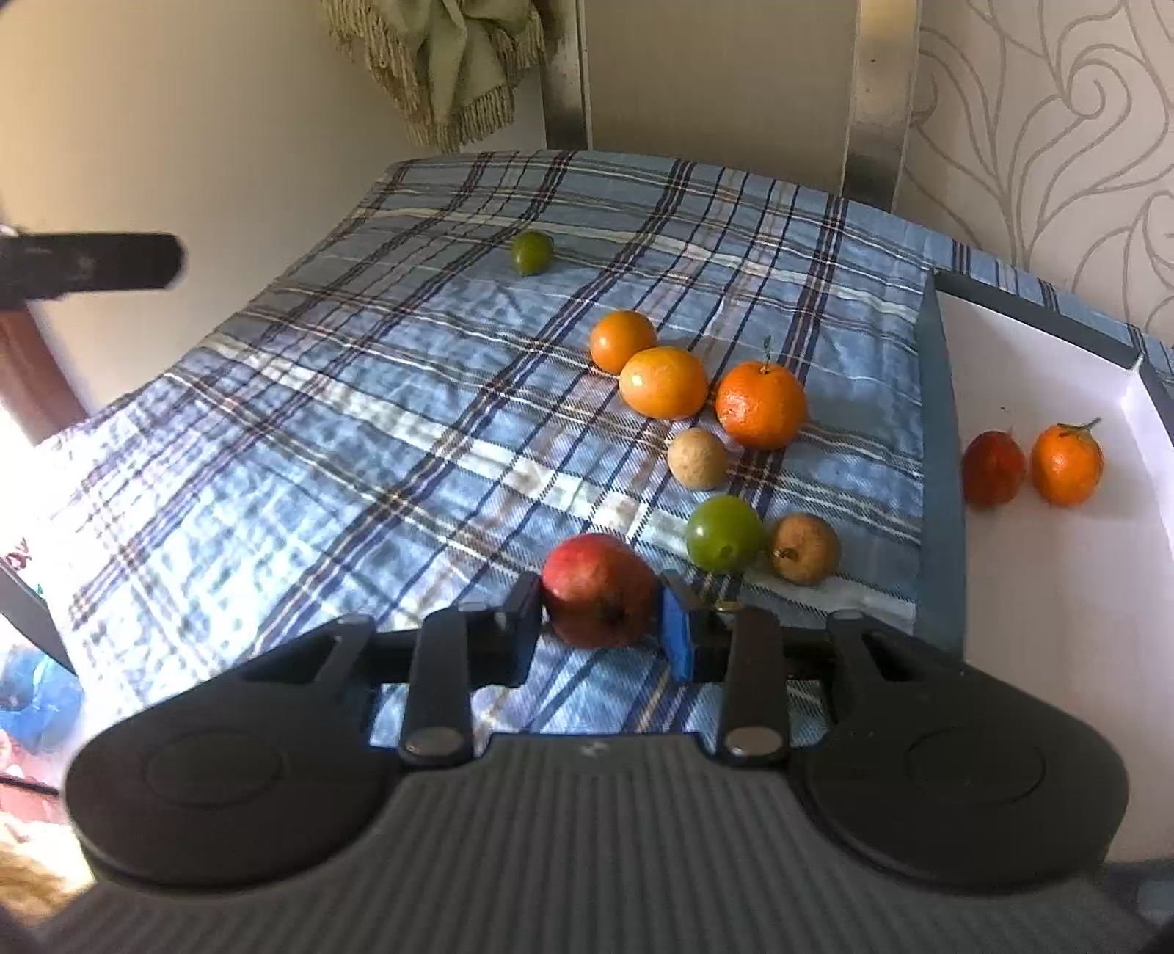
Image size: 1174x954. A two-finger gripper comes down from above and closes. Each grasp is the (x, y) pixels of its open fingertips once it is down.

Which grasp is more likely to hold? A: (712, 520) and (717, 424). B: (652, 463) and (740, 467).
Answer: B

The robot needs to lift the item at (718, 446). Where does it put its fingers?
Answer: [[620, 453], [773, 476]]

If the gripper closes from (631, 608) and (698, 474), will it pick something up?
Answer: No

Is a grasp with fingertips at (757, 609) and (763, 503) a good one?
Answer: Yes

